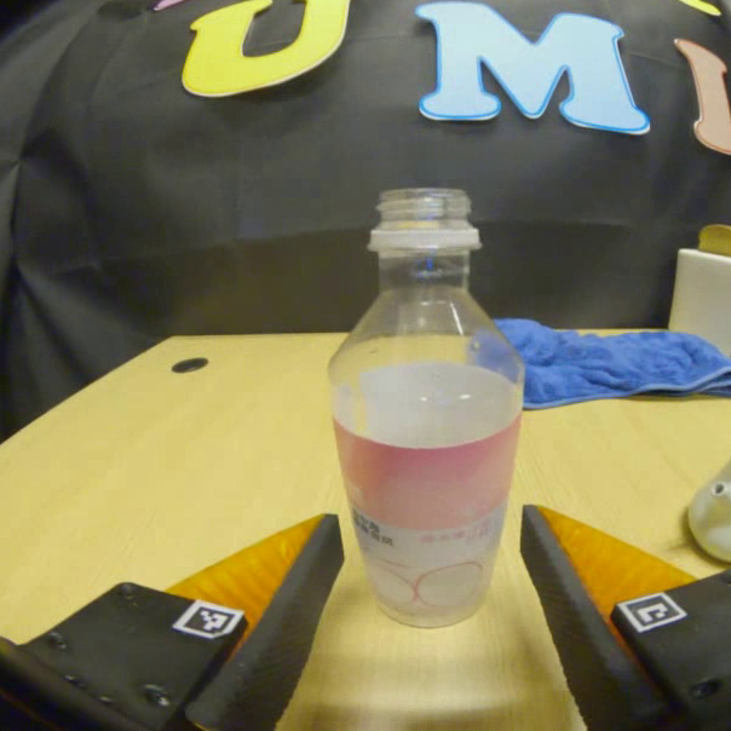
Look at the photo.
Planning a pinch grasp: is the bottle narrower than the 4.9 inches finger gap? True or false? True.
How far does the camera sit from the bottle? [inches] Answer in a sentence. The depth is 4.0 inches.
